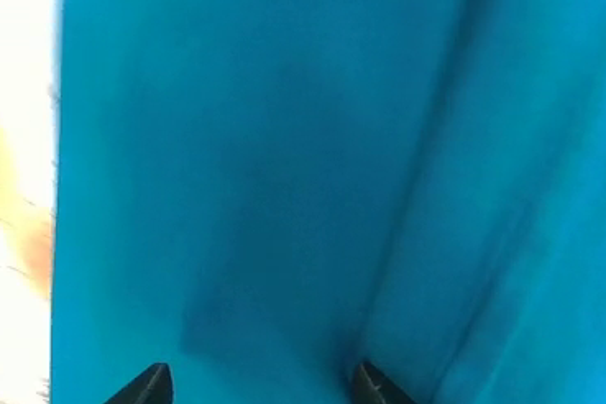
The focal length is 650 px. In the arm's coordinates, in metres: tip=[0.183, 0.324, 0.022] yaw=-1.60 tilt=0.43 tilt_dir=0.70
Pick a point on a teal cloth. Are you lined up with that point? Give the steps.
Teal cloth: at (460, 138)
Spot straight below the gripper: (271, 355)
Gap right in the picture ≈ 0.035 m
Gap up in the picture ≈ 0.058 m
Picture right, in the arm's axes = (cos(yaw), sin(yaw)) = (cos(-1.60), sin(-1.60)) = (-0.029, -1.000)
Picture up, in the arm's axes = (-sin(yaw), cos(yaw)) = (1.000, -0.029)
Move = gap right × picture right + gap up × picture up = 0.035 × (-0.029, -1.000) + 0.058 × (1.000, -0.029) = (0.057, -0.037) m
Goal = tip + move = (0.183, 0.324) + (0.057, -0.037) = (0.240, 0.287) m
Length of the move = √(0.057² + (-0.037)²) = 0.068 m
Lined up (within 0.02 m)? 0.068 ≥ 0.02, so no
